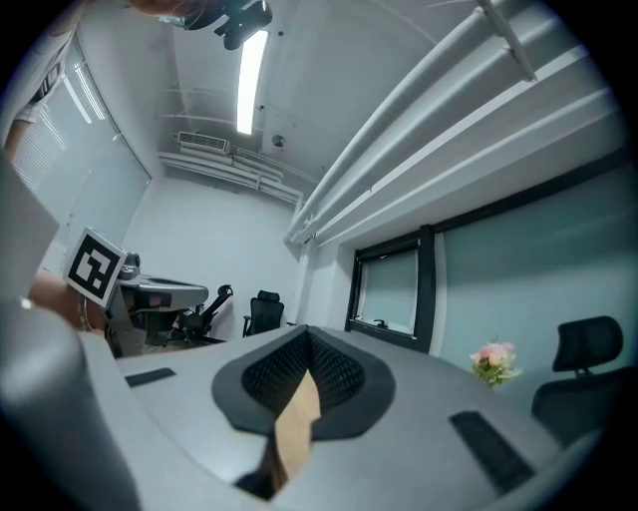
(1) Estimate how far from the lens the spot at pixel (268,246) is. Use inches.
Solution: About 102 inches.
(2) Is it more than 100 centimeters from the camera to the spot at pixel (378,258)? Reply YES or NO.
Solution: YES.
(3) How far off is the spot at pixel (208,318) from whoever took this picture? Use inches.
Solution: About 71 inches.
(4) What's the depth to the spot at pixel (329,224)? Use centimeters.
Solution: About 197 centimeters.
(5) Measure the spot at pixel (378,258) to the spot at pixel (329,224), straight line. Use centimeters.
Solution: About 79 centimeters.
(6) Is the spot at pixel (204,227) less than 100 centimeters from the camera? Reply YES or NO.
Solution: NO.
